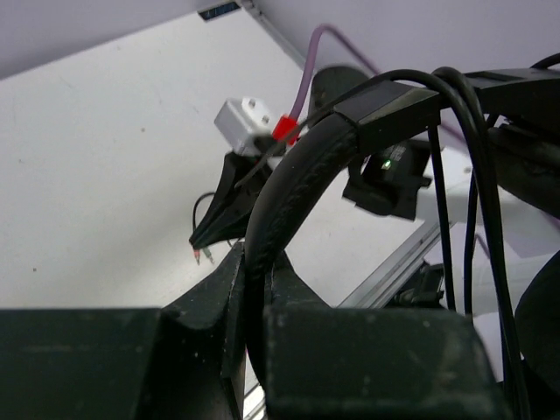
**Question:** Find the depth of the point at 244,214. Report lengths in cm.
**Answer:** Around 34.6 centimetres.

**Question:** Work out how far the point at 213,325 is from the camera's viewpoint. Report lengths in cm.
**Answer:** Depth: 6.1 centimetres.

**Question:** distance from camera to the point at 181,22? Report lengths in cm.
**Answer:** Depth: 79.9 centimetres.

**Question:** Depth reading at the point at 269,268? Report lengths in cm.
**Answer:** About 10.9 centimetres.

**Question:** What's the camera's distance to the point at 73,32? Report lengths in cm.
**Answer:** Estimated at 64.5 centimetres.

